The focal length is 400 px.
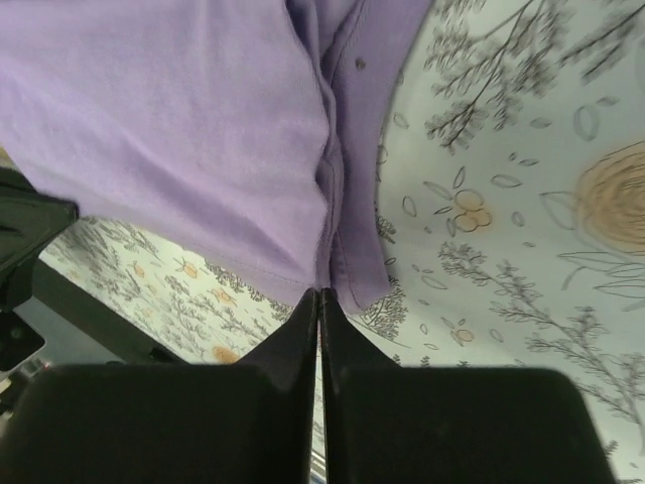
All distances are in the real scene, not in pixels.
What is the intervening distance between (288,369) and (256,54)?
106 mm

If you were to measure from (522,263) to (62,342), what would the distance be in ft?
2.271

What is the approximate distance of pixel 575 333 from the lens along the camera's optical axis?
0.152 metres

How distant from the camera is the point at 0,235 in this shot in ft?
0.751

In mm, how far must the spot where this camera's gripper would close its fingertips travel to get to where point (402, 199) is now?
49

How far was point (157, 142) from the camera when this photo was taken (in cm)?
17.5

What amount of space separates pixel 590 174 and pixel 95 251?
346 millimetres

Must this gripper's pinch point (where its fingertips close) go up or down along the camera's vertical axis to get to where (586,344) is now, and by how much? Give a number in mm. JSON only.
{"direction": "down", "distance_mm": 19}

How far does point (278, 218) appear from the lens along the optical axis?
17.1cm

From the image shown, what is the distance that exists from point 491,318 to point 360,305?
0.059 meters

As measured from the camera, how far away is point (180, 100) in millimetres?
157

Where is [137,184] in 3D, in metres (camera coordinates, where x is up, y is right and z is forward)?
(0.030, -0.089, 0.189)

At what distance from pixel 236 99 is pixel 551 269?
0.429 ft

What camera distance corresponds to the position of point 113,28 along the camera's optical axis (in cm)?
15.2

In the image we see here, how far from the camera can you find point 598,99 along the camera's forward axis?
10.4 centimetres

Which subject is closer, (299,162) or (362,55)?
(362,55)

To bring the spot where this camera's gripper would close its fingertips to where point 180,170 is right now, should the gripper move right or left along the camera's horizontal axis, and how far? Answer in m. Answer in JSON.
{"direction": "left", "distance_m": 0.063}

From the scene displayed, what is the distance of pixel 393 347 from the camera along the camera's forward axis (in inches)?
8.39

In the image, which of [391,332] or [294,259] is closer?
[294,259]

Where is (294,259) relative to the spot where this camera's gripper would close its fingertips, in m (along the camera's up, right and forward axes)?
(0.013, -0.011, 0.029)

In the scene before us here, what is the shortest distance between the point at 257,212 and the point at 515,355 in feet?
0.428

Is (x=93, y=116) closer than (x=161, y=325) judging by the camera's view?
Yes

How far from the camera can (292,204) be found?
164 millimetres

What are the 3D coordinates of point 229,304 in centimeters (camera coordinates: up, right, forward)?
(-4.0, -6.4, 27.3)

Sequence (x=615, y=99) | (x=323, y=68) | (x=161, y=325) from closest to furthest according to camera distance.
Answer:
(x=615, y=99) < (x=323, y=68) < (x=161, y=325)

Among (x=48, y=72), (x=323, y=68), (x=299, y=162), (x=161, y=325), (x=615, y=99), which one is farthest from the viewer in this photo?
(x=161, y=325)

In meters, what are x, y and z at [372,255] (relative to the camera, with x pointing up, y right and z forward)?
(-0.004, 0.022, 0.173)
